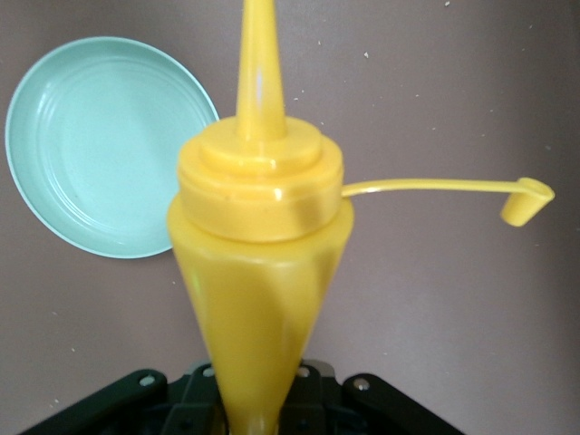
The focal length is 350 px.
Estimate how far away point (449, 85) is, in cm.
34.2
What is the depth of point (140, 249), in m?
0.342
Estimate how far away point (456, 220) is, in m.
0.368
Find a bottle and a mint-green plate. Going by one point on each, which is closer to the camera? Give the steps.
Bottle: at (258, 273), depth ≈ 6.9 cm
Mint-green plate: at (100, 145), depth ≈ 33.8 cm
Compare the depths: 6.9 < 33.8
Answer: bottle
